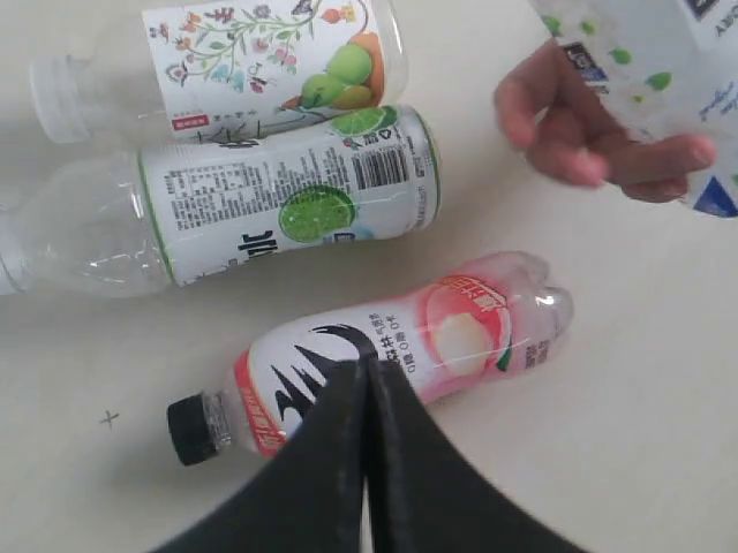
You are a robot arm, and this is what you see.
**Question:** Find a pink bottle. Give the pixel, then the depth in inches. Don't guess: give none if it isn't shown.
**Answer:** <461, 334>, 11 inches

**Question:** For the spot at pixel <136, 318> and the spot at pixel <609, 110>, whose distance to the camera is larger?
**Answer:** the spot at pixel <136, 318>

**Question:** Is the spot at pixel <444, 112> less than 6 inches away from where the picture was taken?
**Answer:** no

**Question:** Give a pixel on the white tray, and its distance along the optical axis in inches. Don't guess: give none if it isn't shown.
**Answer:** none

